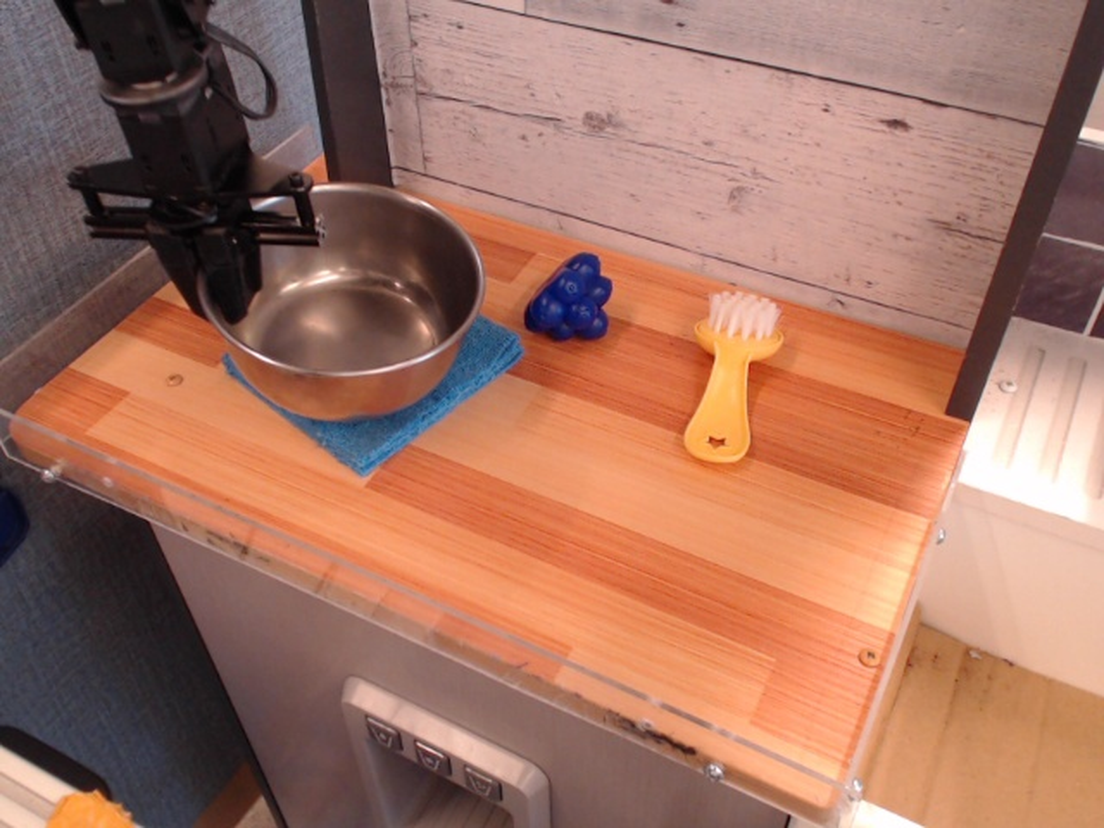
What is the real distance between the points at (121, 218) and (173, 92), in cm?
7.9
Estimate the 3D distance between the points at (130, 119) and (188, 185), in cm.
3.2
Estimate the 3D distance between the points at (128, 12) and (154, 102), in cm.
3.1
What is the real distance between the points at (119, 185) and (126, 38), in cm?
6.9
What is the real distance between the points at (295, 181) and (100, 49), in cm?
8.2
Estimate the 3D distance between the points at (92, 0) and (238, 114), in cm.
8.0
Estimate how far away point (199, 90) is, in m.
0.40
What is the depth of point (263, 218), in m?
0.43
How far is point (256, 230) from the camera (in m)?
0.43
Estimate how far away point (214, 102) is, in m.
0.41
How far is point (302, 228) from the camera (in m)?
0.43
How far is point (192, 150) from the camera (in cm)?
40.1
